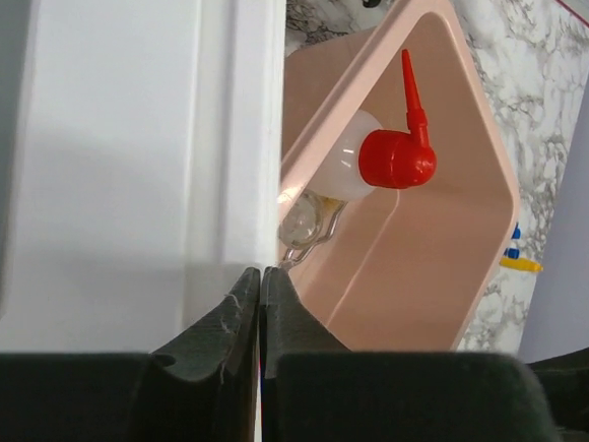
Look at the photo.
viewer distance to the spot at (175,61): 17.8 cm
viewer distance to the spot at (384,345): 34.4 cm
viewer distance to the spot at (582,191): 82.5 cm
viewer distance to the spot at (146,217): 17.1 cm
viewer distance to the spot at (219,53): 17.7 cm
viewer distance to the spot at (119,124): 17.0 cm
